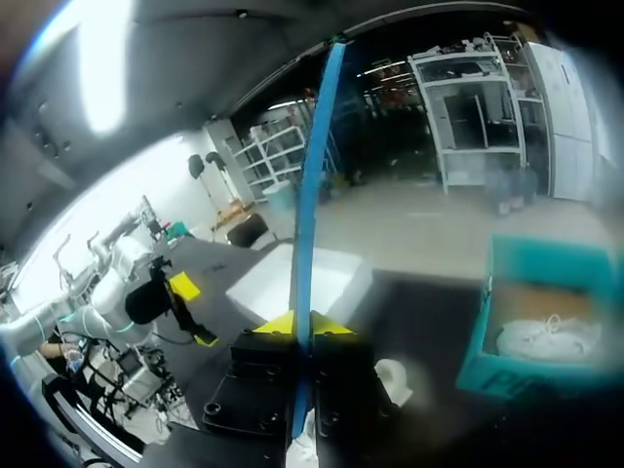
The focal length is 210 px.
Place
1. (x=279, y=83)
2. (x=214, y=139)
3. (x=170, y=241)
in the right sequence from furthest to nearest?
(x=214, y=139), (x=279, y=83), (x=170, y=241)

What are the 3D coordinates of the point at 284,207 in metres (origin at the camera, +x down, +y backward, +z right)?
(-0.525, -3.829, -0.402)

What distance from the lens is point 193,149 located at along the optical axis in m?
3.96

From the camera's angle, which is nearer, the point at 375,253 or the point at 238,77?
the point at 375,253

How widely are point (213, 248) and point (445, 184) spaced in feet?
8.79

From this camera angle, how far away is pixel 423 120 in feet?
9.19

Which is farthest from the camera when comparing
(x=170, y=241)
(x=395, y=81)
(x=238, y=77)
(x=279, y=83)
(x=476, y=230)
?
(x=279, y=83)

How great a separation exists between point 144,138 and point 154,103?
32.56 inches

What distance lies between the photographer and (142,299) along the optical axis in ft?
0.77

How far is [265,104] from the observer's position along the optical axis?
171.28 inches

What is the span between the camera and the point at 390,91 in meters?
2.80

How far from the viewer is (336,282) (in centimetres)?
49.5

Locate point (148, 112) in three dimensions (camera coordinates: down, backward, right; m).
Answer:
(-2.569, -2.782, -3.288)

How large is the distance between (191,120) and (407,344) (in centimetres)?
540.7

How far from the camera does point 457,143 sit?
174.2 cm

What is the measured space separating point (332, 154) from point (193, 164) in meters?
2.97

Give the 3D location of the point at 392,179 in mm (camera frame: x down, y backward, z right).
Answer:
(-964, -3277, 1512)

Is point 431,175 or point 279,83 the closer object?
point 431,175

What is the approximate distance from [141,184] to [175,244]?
239.8 cm

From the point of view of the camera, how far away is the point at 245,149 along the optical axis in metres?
4.19

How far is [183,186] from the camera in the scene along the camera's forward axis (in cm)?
387.0

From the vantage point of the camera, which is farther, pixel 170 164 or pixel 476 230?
pixel 170 164

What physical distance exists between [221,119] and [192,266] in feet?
15.19
